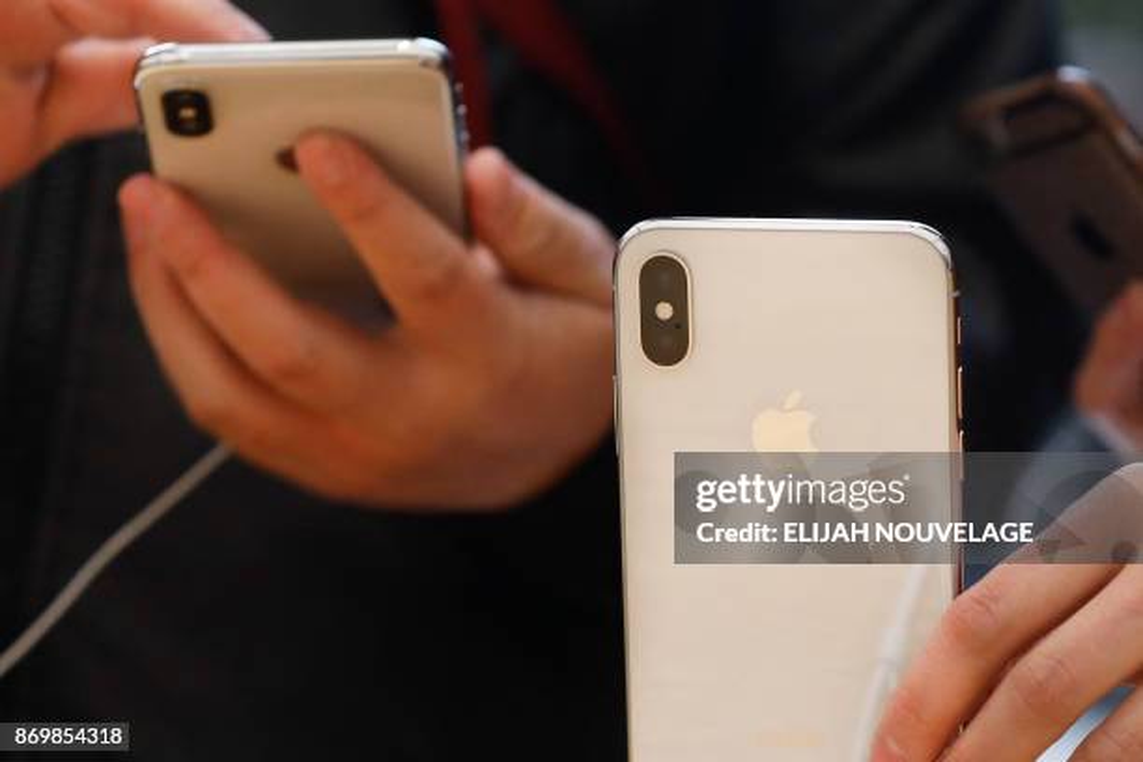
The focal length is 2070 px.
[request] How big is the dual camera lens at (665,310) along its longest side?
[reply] 2.3 centimeters
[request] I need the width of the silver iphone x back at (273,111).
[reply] 7.1 centimeters
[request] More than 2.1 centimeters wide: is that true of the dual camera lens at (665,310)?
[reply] No
